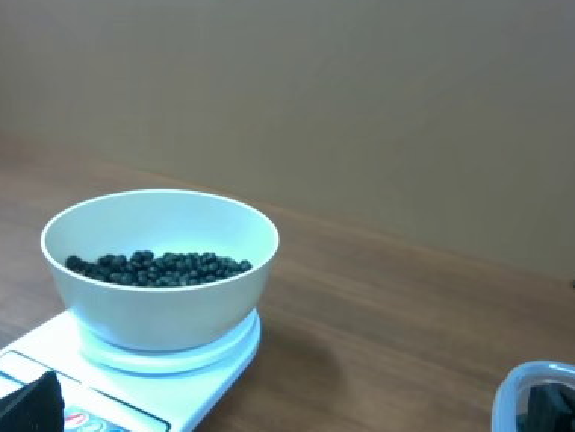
1. What depth does the camera see the surface at (427, 199) at? In cm, please. Leave out the unit.
60.9
2. Going by depth from the camera, is the surface at (188, 165) the nearer one relative to the surface at (20, 379)? Write 1 for yes and 0 for no.
0
3. quick q: the surface at (102, 320) farther from cam than the surface at (268, 305)? Write 1 for yes and 0 for no.
0
